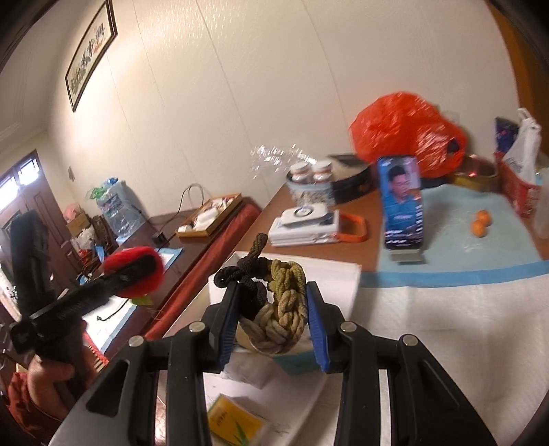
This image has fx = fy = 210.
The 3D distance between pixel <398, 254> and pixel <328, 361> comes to 32.3 centimetres.
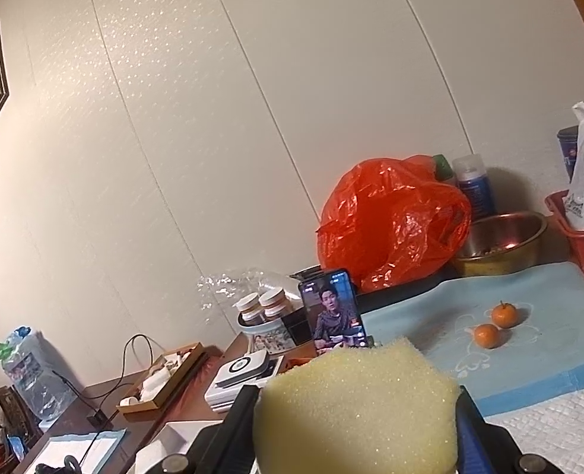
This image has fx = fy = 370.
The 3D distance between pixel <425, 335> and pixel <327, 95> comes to 56.5 centimetres.
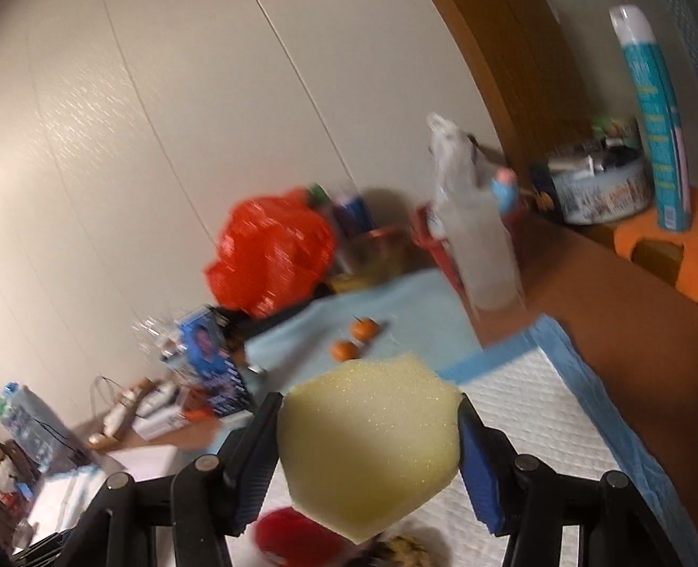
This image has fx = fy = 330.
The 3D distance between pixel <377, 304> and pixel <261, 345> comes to 23.4 centimetres.
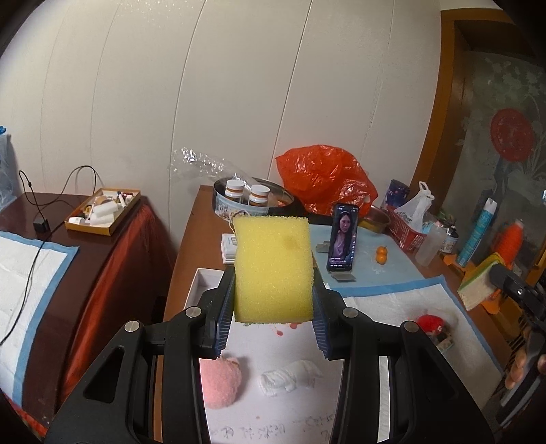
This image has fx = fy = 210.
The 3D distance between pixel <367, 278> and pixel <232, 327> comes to 36.9 centimetres.
